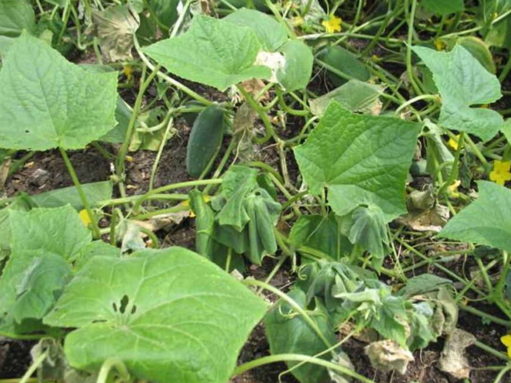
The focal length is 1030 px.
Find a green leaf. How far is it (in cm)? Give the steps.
Position in the image: (158, 318)
Opposite edges: (55, 307), (252, 327)
Span in pixels = √((252 − 55)² + (327 − 307)²) = 198 px
Real span ≈ 18.8 cm
Depth = focal length × real span / span in pixels = 1030 × 18.8 / 198 = 97.8 cm
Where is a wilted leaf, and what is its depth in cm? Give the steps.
Position in the image: (116, 30)
Opposite edges: (113, 5), (119, 60)
Span in pixels = √((119 − 113)² + (60 − 5)²) = 55 px
Real span ≈ 7.8 cm
Depth = focal length × real span / span in pixels = 1030 × 7.8 / 55 = 146.1 cm
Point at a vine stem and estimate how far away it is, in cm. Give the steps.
Position in the image: (81, 194)
Opposite edges: (62, 147), (98, 238)
Span in pixels = √((98 − 62)² + (238 − 147)²) = 98 px
Real span ≈ 11.5 cm
Depth = focal length × real span / span in pixels = 1030 × 11.5 / 98 = 120.9 cm
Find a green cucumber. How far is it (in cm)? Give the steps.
Position in the image: (204, 140)
Opposite edges: (192, 176), (216, 105)
Span in pixels = √((216 − 192)² + (176 − 105)²) = 75 px
Real span ≈ 10.1 cm
Depth = focal length × real span / span in pixels = 1030 × 10.1 / 75 = 138.7 cm
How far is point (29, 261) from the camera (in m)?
1.076
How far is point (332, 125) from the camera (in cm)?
121.2
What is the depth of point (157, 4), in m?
1.468
